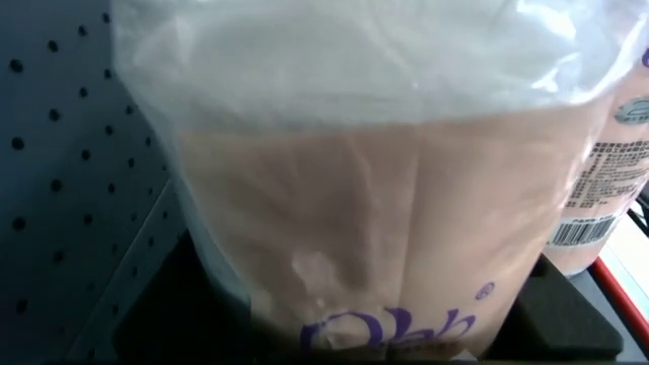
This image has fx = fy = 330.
[request] Kindly provide the distance between point (131, 123) and point (38, 229). I need it in inches. A rough figure will do.
[reply] About 4 inches.
[request] Is the gap between the camera and point (131, 123) smaller than 20 inches?
[reply] Yes
[request] How far does the camera sit from point (599, 149), in inches? A rough figure will do.
[reply] The depth is 5 inches.
[request] How much distance separates the camera from point (43, 129), in inches? A rough figure will do.
[reply] Around 6 inches.
[request] Say the depth of point (48, 291). I need it in inches. A rough figure will do.
[reply] About 6 inches.
[request] How much distance separates the camera from point (41, 133), in inches? A rough figure will do.
[reply] 6 inches or so.
[request] Camera distance of point (98, 82), in inches? A rough figure will do.
[reply] 8 inches, roughly.
